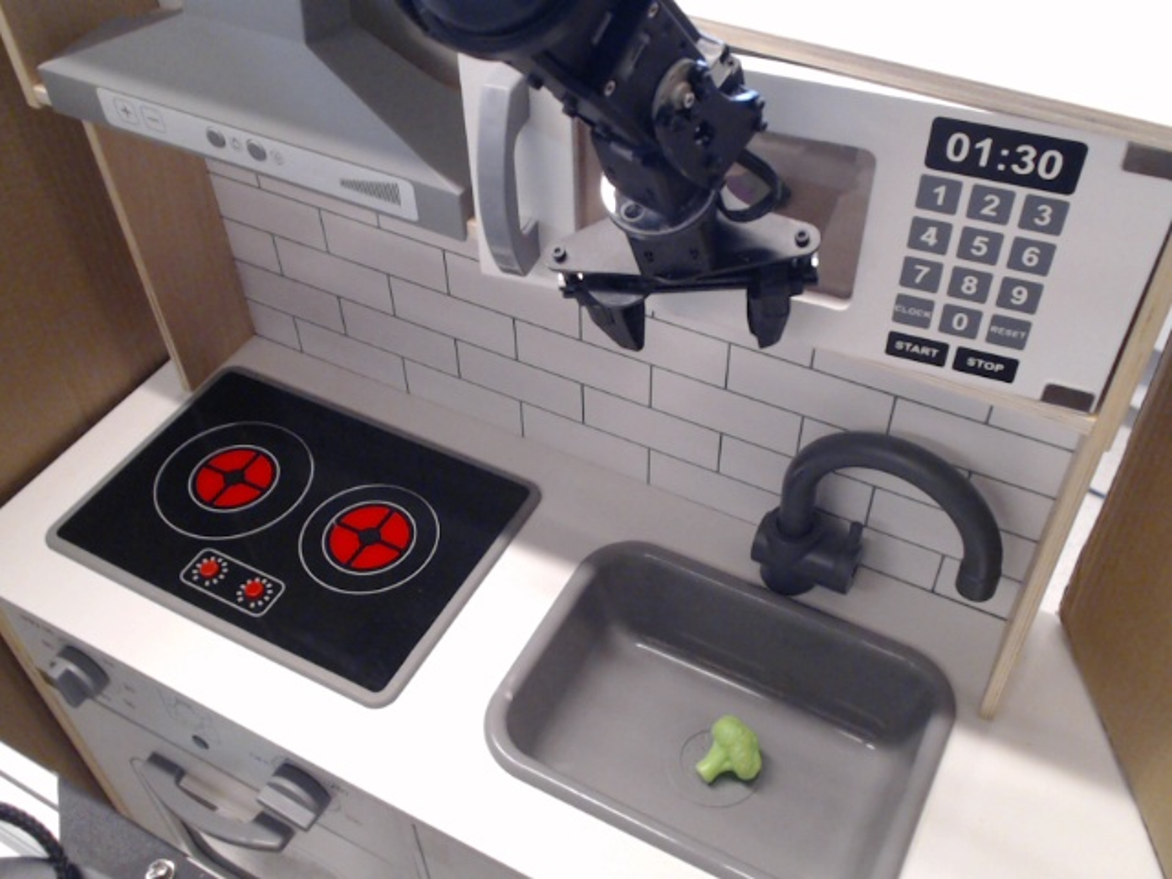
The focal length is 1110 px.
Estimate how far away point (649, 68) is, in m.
0.295
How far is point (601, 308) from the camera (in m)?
0.437
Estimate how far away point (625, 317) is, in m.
0.447
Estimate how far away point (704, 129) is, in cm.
35.0
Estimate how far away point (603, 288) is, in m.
0.436
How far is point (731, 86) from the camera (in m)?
0.350
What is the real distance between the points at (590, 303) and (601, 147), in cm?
9.2
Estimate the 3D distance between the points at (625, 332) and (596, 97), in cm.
17.9
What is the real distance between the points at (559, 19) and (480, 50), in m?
0.019
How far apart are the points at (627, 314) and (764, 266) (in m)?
0.061
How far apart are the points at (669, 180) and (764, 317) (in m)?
0.104
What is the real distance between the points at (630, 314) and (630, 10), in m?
0.187
